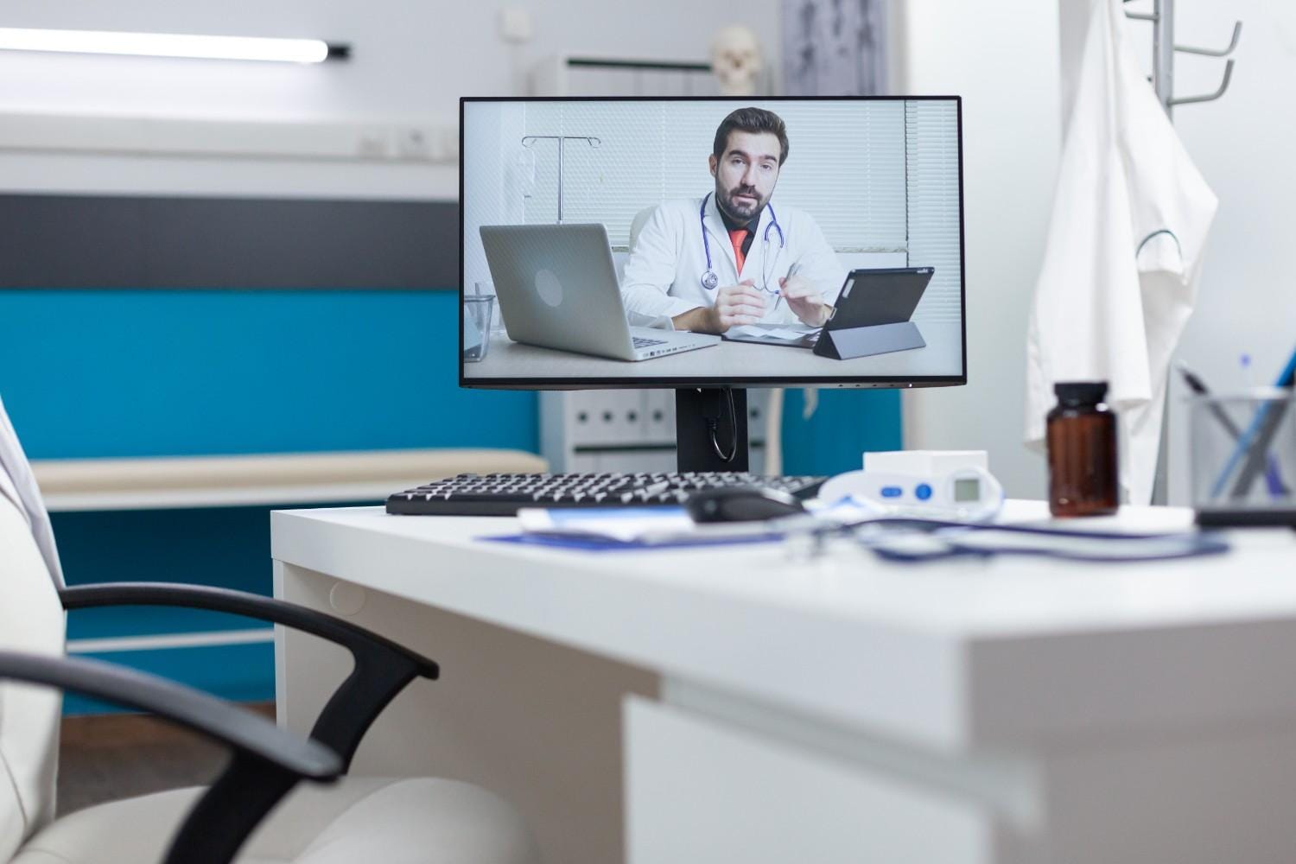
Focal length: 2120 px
Prompt: How much is the width of the computer monitor at <712, 244>?
Response: around 0.54 metres

Prompt: Where along the depth axis is the stethoscope on desk at <997, 542>, counting from the camera?
Response: around 1.57 metres

Prompt: How far apart are the computer monitor at <712, 244> and the brown medicine bottle at <1083, 451> in real space, point to point?
Response: around 0.64 metres

Prompt: Which is bigger in real life, the digital blood pressure monitor at <920, 493> or the black keyboard?
Response: the black keyboard

